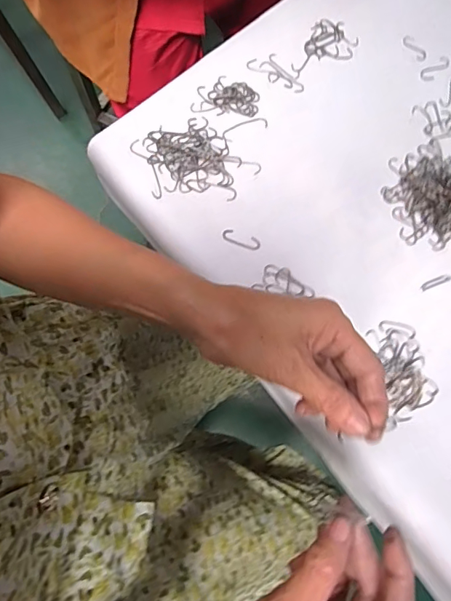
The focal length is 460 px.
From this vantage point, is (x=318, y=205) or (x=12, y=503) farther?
(x=318, y=205)

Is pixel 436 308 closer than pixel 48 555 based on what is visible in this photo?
No

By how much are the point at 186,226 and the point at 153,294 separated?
17.7 centimetres

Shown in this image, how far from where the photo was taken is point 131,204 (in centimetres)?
45.4

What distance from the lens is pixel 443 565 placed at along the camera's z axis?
1.402 ft

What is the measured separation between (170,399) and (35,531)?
0.263 metres

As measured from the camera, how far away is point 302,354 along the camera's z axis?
26.3 cm

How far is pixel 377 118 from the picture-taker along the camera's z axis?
466mm

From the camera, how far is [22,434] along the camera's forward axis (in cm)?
31.3

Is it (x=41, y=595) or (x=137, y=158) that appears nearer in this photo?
(x=41, y=595)

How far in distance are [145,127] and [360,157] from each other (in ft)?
0.742

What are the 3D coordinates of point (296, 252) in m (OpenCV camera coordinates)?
(0.070, -0.050, 0.449)

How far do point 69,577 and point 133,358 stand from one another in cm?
19.8

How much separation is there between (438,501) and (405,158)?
32.6 centimetres

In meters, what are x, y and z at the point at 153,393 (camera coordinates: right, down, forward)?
(-0.079, 0.099, 0.522)

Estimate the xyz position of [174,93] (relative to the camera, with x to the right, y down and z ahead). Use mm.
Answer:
(-55, -224, 467)

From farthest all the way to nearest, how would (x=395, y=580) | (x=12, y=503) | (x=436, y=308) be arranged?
(x=436, y=308) > (x=12, y=503) > (x=395, y=580)

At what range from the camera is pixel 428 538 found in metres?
0.424

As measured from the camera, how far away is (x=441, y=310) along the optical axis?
44.2 centimetres

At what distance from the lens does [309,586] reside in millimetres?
244

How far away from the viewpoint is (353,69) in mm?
476

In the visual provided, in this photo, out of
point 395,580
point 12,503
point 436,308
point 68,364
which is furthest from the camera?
point 436,308

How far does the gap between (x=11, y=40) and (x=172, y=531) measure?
1042 mm
